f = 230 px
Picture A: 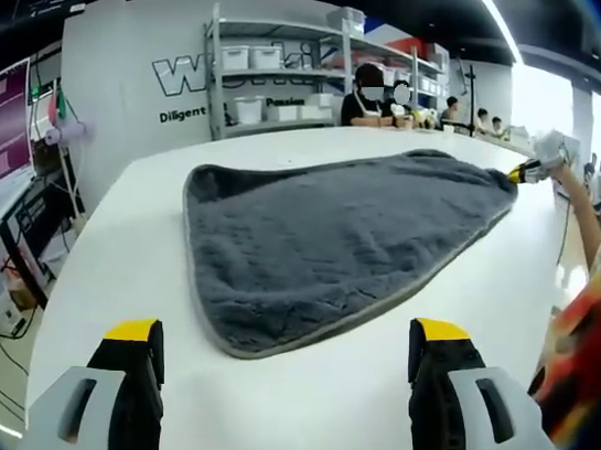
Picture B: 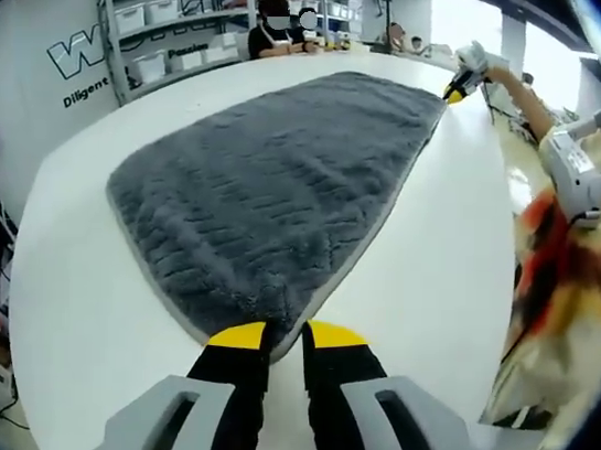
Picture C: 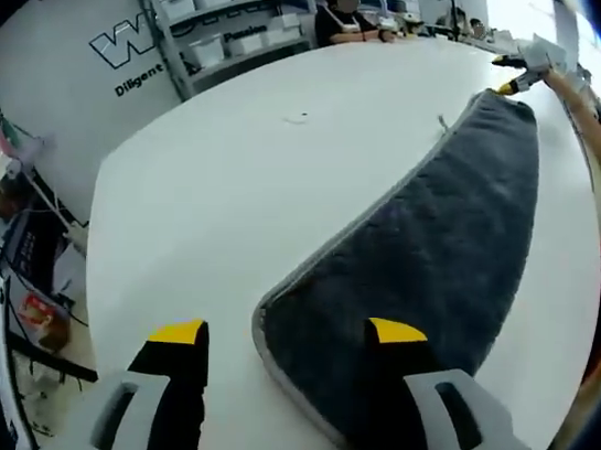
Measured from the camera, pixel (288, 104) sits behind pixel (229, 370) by 296 millimetres.
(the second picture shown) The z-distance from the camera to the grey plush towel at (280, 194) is 196 millimetres.
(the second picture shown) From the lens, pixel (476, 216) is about 180 millimetres away.
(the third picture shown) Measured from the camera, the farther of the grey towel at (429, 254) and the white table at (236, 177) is the white table.
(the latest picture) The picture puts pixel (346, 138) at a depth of 329 millimetres.
